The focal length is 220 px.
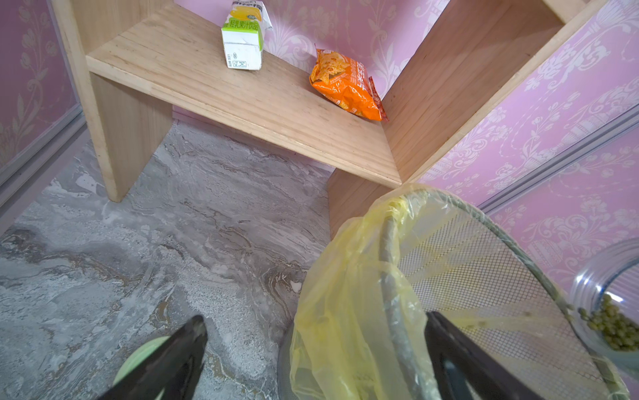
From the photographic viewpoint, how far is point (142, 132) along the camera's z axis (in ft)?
1.160

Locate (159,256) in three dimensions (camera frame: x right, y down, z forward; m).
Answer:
(-0.230, 0.082, 0.326)

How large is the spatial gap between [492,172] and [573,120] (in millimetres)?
212

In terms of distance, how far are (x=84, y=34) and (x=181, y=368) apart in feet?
0.885

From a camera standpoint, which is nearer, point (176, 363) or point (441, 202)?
point (176, 363)

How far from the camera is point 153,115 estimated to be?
37.0 cm

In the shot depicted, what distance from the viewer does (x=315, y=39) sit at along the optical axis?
1.432 feet

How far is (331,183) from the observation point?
0.566 meters

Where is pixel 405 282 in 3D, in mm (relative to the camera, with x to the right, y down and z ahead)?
(53, 48, 134)

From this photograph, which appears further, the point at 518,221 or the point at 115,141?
the point at 518,221

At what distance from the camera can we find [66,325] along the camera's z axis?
24.8 centimetres

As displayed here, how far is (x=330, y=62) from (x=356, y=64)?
51mm

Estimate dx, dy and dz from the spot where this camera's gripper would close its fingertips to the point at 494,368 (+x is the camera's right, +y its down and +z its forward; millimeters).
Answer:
(51, -4, -31)

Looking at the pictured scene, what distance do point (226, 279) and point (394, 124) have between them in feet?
1.187

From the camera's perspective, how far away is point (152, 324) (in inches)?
11.03

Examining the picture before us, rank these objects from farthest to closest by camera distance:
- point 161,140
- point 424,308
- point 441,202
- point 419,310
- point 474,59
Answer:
point 161,140 → point 424,308 → point 474,59 → point 441,202 → point 419,310

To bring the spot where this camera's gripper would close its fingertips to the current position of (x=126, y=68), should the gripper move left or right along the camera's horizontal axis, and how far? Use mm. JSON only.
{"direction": "left", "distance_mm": 183}

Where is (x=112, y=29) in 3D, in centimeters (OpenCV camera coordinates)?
(-20.5, -15.7, 22.4)

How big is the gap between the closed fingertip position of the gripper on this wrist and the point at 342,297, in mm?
68

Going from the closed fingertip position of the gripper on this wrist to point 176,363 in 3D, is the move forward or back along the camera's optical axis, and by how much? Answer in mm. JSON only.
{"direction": "back", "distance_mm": 21}

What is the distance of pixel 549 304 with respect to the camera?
0.223 metres

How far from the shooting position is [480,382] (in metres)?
0.065

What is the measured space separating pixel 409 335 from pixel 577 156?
3.036 feet

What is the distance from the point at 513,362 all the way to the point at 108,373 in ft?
1.422

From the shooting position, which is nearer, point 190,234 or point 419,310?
point 419,310

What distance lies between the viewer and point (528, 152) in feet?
2.233

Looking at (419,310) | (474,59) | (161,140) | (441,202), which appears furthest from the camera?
(161,140)
